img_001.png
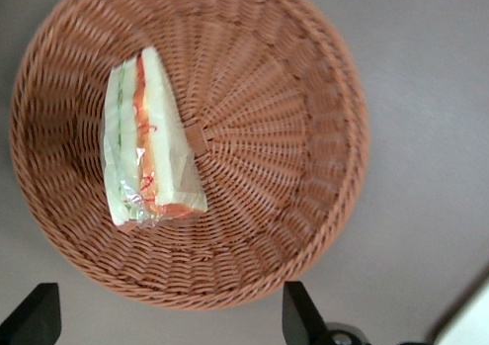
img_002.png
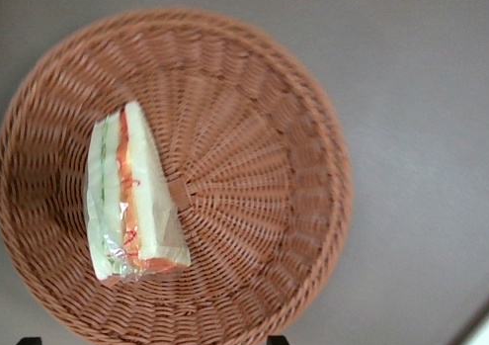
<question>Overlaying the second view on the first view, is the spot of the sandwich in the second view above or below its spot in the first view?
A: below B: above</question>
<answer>A</answer>
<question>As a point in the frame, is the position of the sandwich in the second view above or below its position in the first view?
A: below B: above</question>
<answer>A</answer>
